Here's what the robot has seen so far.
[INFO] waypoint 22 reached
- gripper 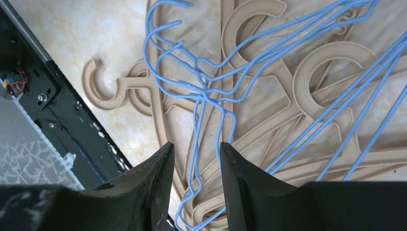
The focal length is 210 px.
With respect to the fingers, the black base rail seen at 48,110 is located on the left.
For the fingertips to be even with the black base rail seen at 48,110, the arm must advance 15.9cm.
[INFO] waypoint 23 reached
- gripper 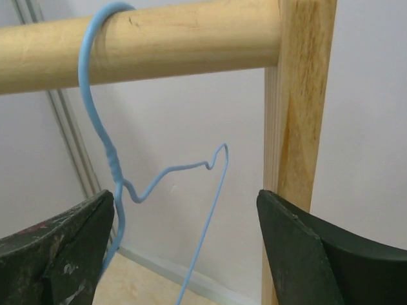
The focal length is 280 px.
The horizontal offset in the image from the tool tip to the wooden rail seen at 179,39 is 0.2cm left.
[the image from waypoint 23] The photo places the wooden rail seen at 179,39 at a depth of 10.7cm.
